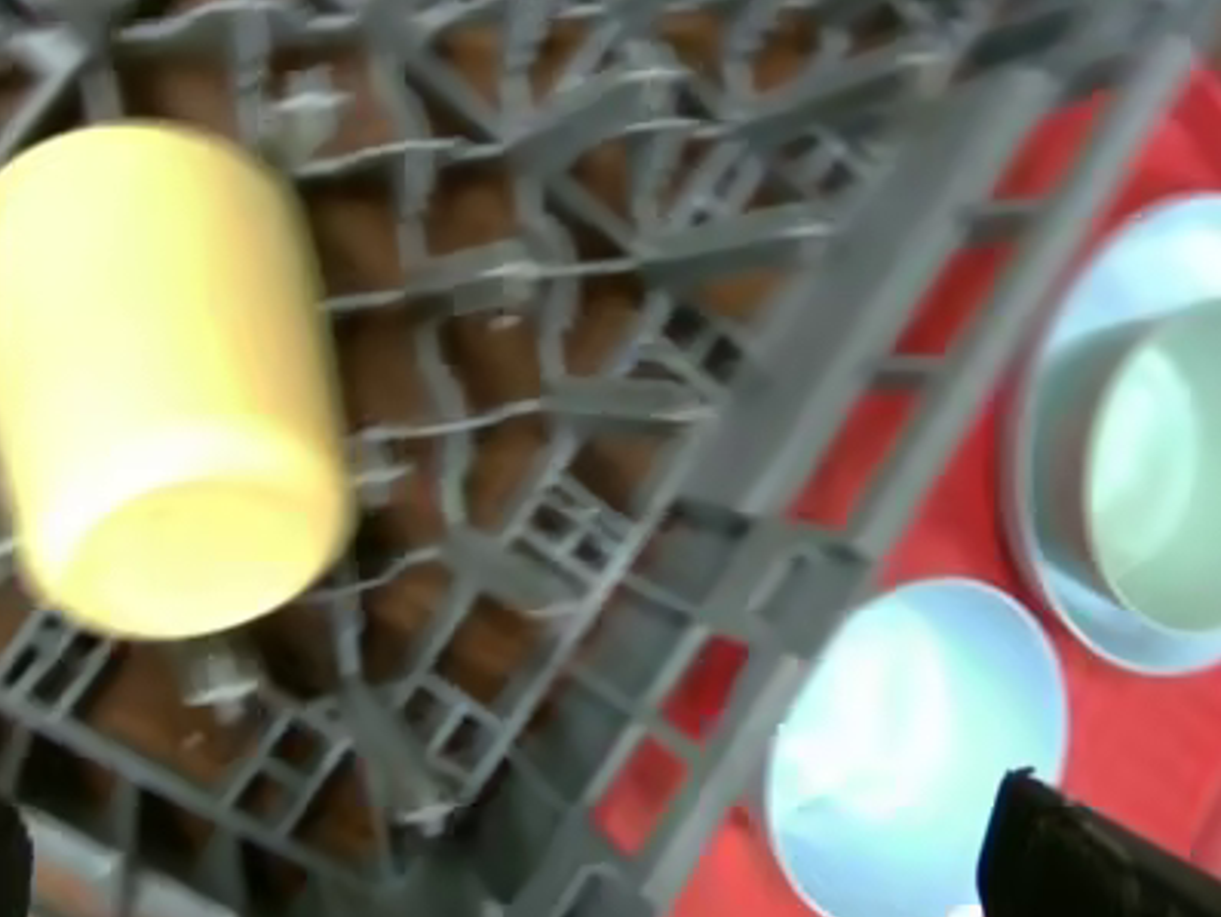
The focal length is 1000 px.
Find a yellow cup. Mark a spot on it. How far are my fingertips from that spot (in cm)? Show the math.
Where the fingertips would meet: at (495, 829), depth ≈ 9.5 cm
Yellow cup: at (130, 256), depth ≈ 17.8 cm
Forward = object depth - fingertip depth = 17.8 - 9.5 = 8.3 cm
Right of the fingertips ≈ -6.6 cm
Down from the fingertips ≈ -7.3 cm
Total distance = √(forward² + right² + down²) = √(8.3² + (-6.6)² + (-7.3)²) = 12.9 cm
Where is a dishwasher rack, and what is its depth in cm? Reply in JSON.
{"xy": [743, 182], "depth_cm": 31.0}
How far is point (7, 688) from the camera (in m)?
0.26
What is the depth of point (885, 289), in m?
0.28
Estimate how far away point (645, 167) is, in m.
0.29
